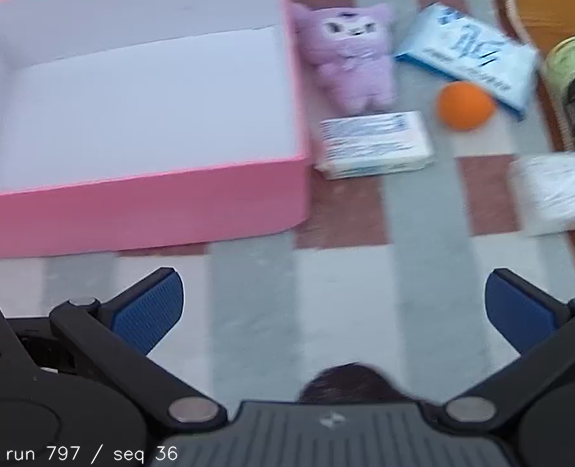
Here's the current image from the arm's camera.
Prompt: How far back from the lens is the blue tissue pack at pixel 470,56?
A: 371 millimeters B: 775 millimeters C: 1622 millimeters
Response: A

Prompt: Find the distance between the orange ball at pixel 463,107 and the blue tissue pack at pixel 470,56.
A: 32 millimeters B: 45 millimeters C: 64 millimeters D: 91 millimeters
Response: C

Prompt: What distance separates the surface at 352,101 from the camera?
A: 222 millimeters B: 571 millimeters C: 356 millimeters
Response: C

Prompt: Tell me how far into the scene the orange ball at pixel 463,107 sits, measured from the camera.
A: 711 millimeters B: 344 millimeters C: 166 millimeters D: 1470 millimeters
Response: B

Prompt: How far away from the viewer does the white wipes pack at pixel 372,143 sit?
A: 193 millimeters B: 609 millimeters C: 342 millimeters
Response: C

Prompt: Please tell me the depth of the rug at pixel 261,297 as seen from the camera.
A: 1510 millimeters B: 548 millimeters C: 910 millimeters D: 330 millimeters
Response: D

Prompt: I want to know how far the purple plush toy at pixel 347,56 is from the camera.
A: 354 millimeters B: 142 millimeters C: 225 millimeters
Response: A

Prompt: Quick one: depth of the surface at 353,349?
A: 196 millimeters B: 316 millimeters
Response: B

